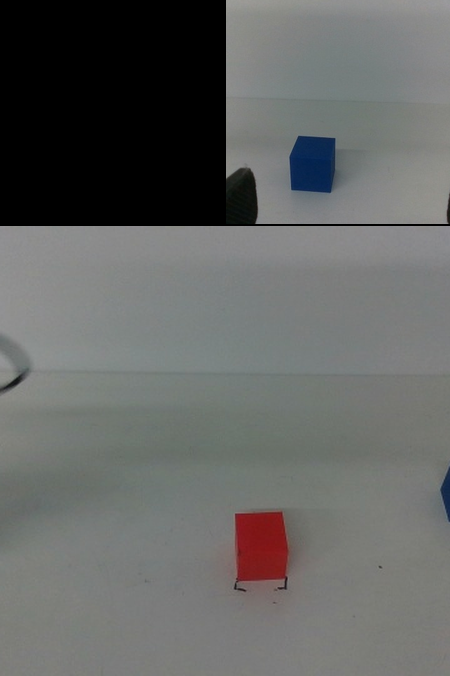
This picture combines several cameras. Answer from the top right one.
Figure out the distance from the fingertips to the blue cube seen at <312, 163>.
26cm

